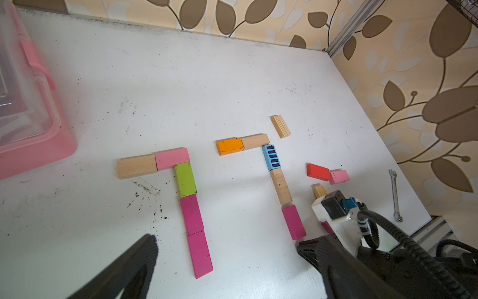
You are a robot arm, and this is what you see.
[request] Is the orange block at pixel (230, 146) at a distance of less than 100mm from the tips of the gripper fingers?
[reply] no
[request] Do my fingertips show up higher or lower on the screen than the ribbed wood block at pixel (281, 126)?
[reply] lower
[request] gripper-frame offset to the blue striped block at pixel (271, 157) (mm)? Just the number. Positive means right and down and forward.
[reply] 79, 111, 287
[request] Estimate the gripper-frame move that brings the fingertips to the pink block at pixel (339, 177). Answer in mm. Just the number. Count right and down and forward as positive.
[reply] 269, 175, 301
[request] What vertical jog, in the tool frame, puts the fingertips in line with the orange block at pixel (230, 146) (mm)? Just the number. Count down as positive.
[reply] 76
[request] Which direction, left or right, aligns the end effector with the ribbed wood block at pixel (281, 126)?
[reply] right
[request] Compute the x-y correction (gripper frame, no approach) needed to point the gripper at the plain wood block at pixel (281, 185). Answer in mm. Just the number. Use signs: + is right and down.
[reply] 96, 150
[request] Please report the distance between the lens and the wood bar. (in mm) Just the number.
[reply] 404
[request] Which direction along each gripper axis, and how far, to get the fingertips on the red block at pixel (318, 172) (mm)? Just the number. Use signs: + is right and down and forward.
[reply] 203, 154, 293
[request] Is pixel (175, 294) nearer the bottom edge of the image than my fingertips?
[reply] yes
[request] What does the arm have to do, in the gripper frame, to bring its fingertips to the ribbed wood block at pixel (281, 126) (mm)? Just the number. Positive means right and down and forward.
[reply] 116, 65, 366
